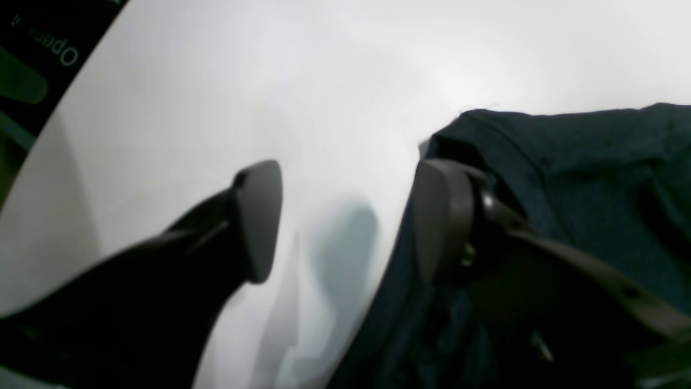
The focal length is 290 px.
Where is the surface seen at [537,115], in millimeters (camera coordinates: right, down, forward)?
(107, -47, 168)

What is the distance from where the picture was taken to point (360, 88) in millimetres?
163

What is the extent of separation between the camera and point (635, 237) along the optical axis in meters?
0.16

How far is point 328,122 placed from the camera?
0.16 metres

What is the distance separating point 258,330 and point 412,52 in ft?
0.56

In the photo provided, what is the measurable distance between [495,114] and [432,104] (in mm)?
36

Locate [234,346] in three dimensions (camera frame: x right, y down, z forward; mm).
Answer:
(-58, 74, 146)

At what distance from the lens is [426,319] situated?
153 millimetres

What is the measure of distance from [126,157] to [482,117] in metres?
0.19

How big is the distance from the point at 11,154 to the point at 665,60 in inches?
38.26

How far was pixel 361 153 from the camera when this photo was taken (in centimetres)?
15.9

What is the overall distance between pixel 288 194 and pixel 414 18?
124 mm

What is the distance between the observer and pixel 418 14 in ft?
0.55

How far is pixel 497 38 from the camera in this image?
0.560ft

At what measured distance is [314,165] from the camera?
157mm

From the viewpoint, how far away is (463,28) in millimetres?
170

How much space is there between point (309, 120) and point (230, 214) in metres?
0.09

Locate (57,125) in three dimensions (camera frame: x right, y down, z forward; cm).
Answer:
(-15.3, -3.8, 15.0)
